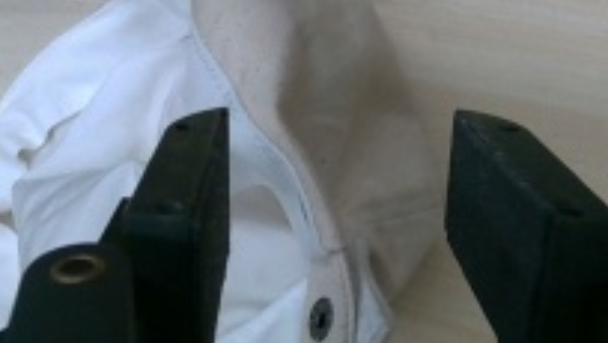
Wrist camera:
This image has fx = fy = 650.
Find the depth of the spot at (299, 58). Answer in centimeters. 15.4 centimeters.
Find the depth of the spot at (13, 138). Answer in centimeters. 27.1 centimeters.
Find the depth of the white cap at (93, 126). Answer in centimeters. 25.9 centimeters.
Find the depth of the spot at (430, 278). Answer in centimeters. 23.2 centimeters.
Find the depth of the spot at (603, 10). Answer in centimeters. 22.5 centimeters.
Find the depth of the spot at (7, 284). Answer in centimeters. 26.0 centimeters.
